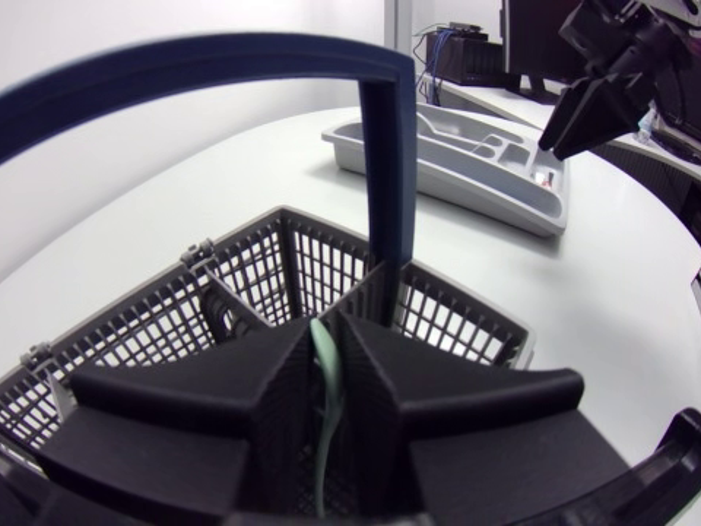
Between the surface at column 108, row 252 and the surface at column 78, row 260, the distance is 5.0 centimetres.
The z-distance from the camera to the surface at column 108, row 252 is 33.6 centimetres.
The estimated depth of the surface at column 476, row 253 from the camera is 34.1 centimetres.
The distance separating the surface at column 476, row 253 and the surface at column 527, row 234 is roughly 9.1 centimetres.
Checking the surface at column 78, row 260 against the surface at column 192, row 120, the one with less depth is the surface at column 78, row 260.
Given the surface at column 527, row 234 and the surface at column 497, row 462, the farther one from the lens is the surface at column 527, row 234.
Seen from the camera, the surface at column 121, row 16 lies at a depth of 31.8 centimetres.
